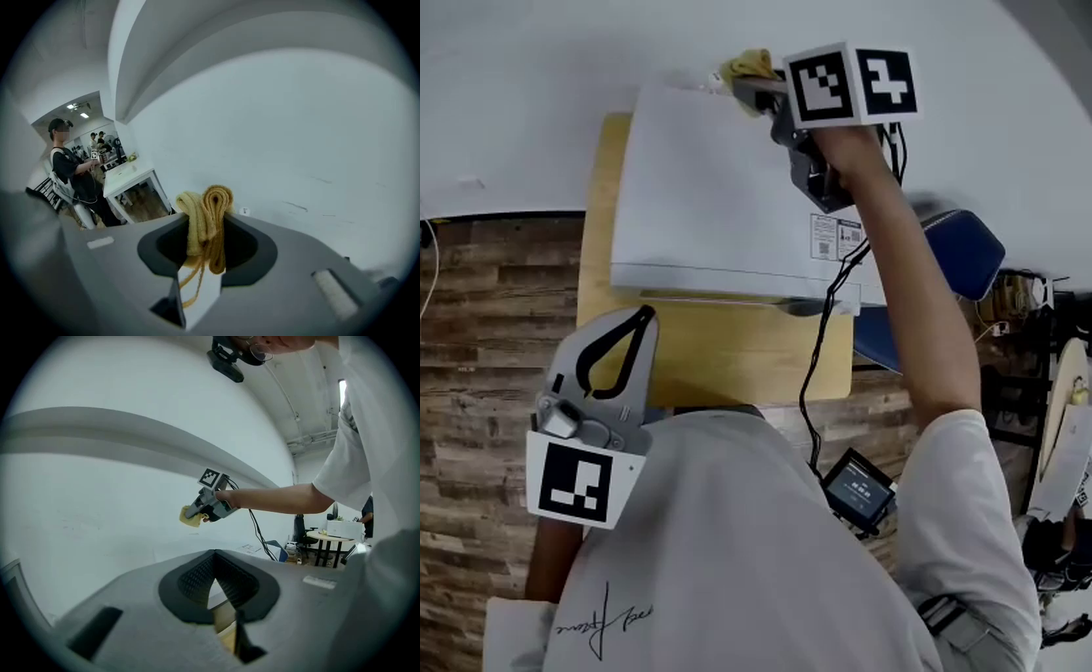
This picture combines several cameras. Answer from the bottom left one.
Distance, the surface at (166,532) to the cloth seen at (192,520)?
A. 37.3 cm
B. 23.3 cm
B
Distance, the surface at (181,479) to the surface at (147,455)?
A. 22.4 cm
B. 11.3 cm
A
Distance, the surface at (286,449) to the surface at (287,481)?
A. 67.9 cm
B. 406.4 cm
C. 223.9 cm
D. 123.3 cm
D
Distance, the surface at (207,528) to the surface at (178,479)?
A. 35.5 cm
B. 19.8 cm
A
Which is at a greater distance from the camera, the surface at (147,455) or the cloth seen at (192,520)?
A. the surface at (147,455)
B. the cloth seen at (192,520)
A
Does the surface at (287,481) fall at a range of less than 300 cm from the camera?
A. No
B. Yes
B
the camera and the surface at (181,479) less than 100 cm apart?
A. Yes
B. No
A
